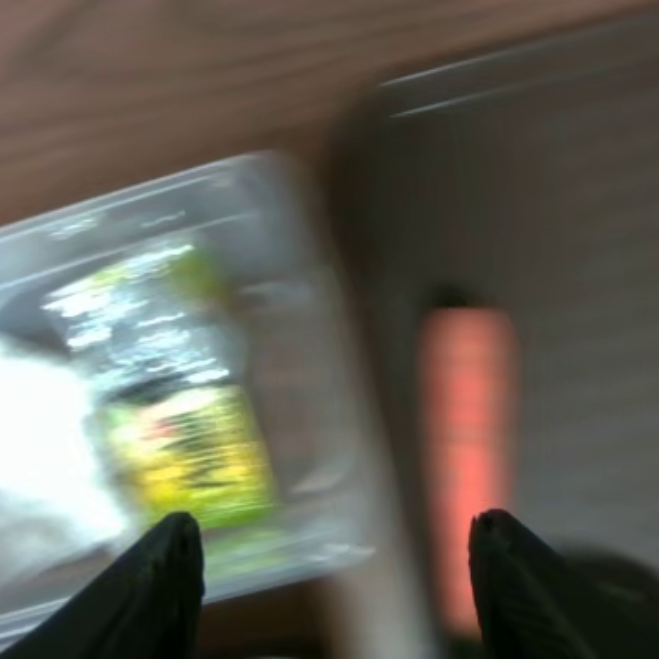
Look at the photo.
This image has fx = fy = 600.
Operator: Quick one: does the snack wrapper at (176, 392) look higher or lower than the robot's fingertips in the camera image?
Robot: higher
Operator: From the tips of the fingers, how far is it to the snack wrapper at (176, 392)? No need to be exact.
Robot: 6 inches
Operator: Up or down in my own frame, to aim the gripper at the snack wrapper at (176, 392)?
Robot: down
